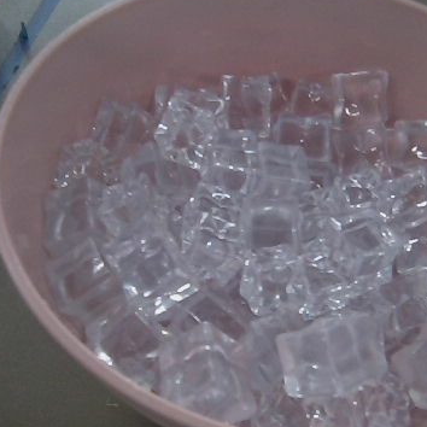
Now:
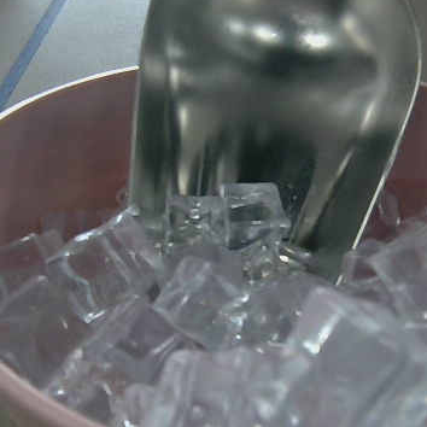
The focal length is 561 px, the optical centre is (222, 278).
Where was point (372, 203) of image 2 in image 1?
moved
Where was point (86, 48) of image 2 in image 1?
out of view
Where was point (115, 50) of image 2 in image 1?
out of view
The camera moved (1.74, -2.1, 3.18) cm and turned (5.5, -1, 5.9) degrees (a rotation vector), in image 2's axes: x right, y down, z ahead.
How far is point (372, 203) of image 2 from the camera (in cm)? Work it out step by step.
Match in image 1: it moved, so can't triangulate
Depth: about 21.0 cm
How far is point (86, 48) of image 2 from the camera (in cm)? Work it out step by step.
Match in image 1: out of view, so can't triangulate
Depth: about 39.6 cm
